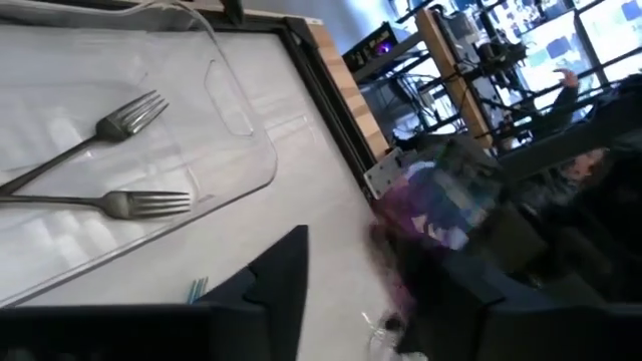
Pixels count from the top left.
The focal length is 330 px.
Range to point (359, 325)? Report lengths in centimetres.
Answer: 38.0 centimetres
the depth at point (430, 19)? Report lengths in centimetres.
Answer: 134.5 centimetres
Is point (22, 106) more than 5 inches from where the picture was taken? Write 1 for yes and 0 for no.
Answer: 1
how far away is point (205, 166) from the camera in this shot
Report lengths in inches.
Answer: 15.4 inches
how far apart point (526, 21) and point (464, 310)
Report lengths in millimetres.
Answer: 2884 millimetres
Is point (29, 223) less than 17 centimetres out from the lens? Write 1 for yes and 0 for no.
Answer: 0
